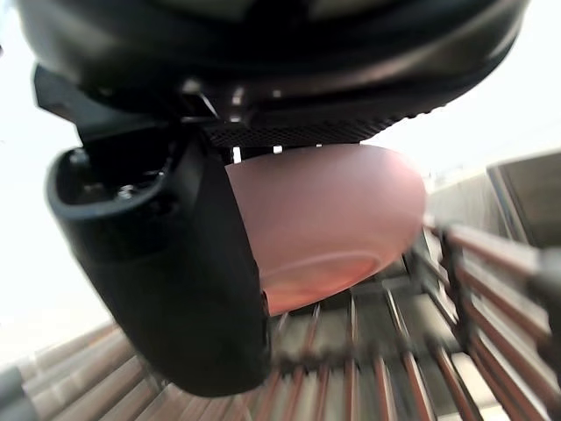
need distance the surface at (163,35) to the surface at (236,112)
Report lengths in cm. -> 1.8 centimetres
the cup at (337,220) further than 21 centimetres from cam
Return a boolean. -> false
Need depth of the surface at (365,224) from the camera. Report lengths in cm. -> 8.8 centimetres
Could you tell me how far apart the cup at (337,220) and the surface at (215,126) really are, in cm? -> 4.7 centimetres
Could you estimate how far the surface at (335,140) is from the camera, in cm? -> 7.9 centimetres
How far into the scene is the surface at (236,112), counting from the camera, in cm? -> 5.6 centimetres
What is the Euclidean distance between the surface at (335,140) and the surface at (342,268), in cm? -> 4.4 centimetres
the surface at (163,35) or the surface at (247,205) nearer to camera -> the surface at (163,35)
